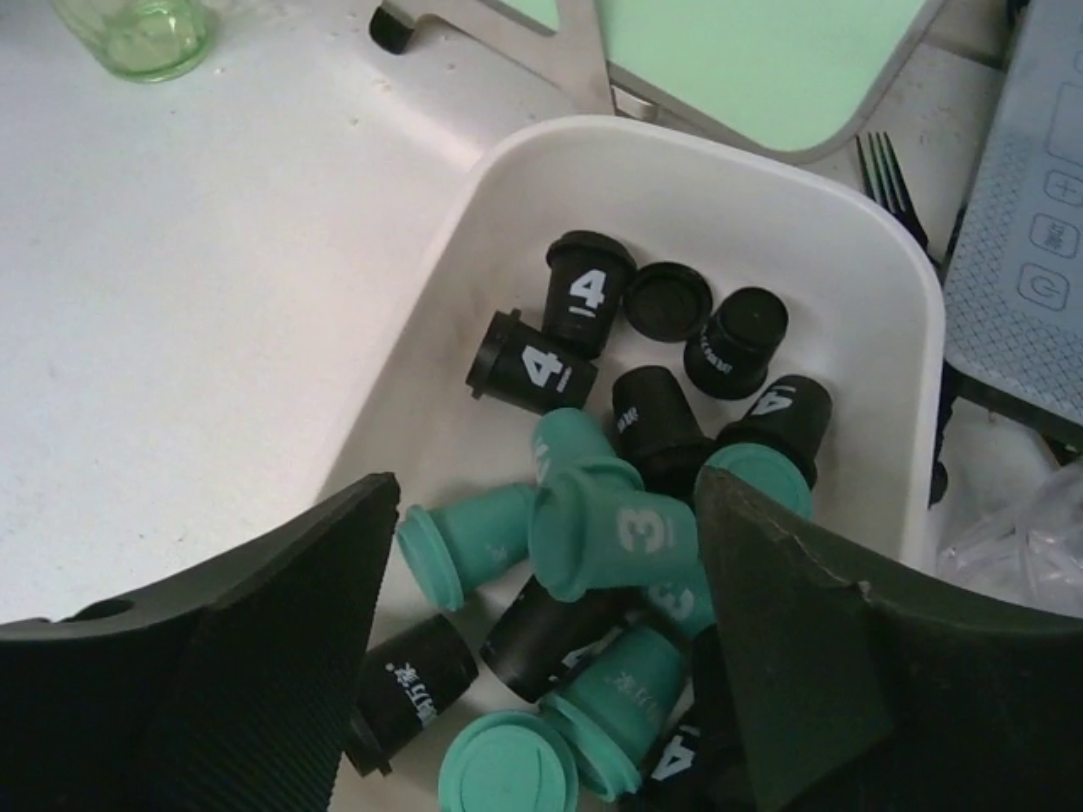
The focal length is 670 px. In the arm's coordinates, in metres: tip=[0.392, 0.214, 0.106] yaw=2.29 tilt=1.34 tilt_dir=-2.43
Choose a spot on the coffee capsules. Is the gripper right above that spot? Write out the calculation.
Coffee capsules: pixel (613, 528)
Where the gripper would land: (521, 563)
Gap right in the image ≈ 0.025 m
Gap up in the image ≈ 0.001 m
Image right, in the arm's axes = (cos(yaw), sin(yaw)) = (cos(2.29), sin(2.29)) = (-0.659, 0.752)
Image up, in the arm's axes = (-sin(yaw), cos(yaw)) = (-0.752, -0.659)
Move = gap right × image right + gap up × image up = 0.025 × (-0.659, 0.752) + 0.001 × (-0.752, -0.659) = (-0.017, 0.018) m
Goal = tip + move = (0.392, 0.214) + (-0.017, 0.018) = (0.375, 0.232) m
Length of the move = √((-0.017)² + 0.018²) = 0.025 m
Lined up (within 0.02 m)? 0.025 ≥ 0.02, so no
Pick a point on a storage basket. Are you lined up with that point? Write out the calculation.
Storage basket: pixel (508, 170)
Where the gripper would land: (521, 563)
Gap right in the image ≈ -0.006 m
Gap up in the image ≈ 0.128 m
Image right, in the arm's axes = (cos(yaw), sin(yaw)) = (cos(2.29), sin(2.29)) = (-0.659, 0.752)
Image up, in the arm's axes = (-sin(yaw), cos(yaw)) = (-0.752, -0.659)
Move = gap right × image right + gap up × image up = -0.006 × (-0.659, 0.752) + 0.128 × (-0.752, -0.659) = (-0.092, -0.089) m
Goal = tip + move = (0.392, 0.214) + (-0.092, -0.089) = (0.300, 0.125) m
Length of the move = √((-0.092)² + (-0.089)²) = 0.128 m
Lined up (within 0.02 m)? 0.128 ≥ 0.02, so no
